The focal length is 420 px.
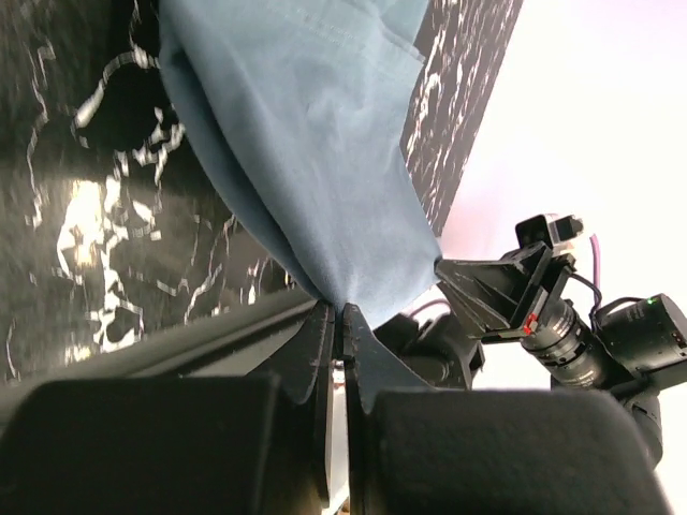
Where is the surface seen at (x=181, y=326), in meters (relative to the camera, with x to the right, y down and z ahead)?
(-0.103, 0.041, 0.264)

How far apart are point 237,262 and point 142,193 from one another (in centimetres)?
9.3

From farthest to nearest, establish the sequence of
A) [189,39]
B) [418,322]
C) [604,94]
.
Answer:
1. [604,94]
2. [418,322]
3. [189,39]

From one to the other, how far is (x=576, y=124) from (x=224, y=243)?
0.613 metres

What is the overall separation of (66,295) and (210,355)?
0.128m

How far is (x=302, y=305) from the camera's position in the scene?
398 mm

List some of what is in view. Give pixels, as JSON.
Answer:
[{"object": "cloth", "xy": [323, 161]}]

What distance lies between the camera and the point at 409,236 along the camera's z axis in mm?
328

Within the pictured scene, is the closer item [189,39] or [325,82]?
[189,39]

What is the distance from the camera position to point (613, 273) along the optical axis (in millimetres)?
662

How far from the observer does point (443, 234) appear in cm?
78.2

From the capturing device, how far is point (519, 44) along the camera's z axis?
2.163 ft

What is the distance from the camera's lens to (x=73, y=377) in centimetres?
21.0

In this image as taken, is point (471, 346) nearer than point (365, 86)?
No

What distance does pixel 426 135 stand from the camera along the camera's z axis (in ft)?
1.612

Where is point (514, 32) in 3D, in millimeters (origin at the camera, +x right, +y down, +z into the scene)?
(263, -355, 642)

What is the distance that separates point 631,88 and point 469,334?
1.622 feet

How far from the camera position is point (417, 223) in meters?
0.340
